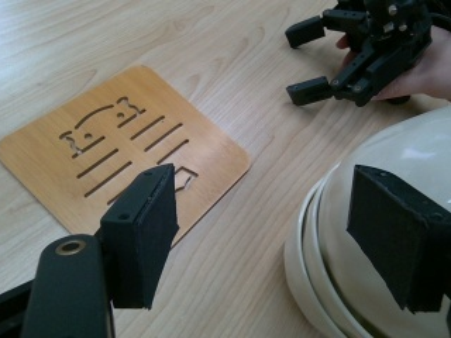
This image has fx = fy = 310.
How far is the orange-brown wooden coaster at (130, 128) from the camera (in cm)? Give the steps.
Physical size: about 13.9 cm
Opposite edges: (60, 220), (183, 97)
Apparent size = sqrt((183 - 60)^2 + (220 - 97)^2) = 174 px
Distance from the camera = focal length * physical size / apparent size = 310 * 13.9 / 174 = 24.8 cm
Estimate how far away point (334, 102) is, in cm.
33.0
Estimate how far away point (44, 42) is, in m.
0.268
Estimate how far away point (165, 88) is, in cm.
27.4
